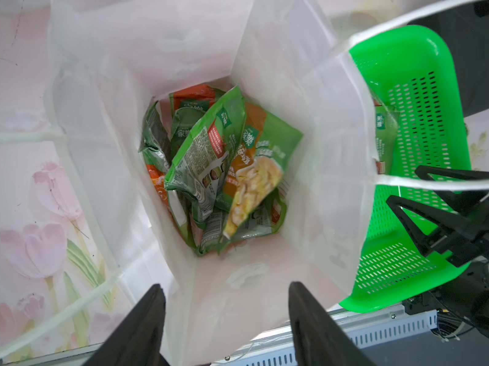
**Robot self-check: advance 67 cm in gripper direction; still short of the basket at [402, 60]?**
No.

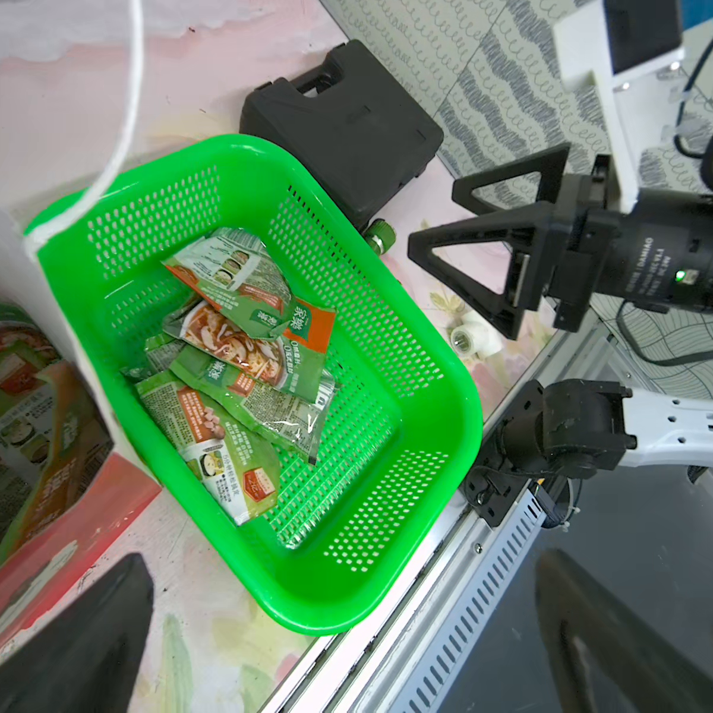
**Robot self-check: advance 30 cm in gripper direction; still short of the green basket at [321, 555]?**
No.

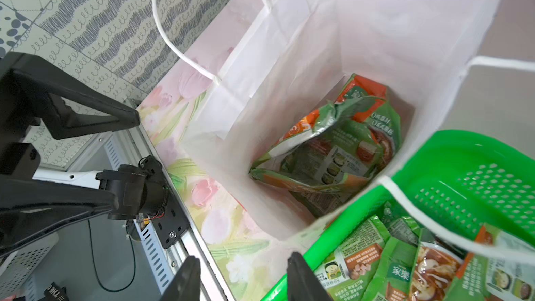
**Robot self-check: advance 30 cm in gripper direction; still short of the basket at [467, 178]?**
No.

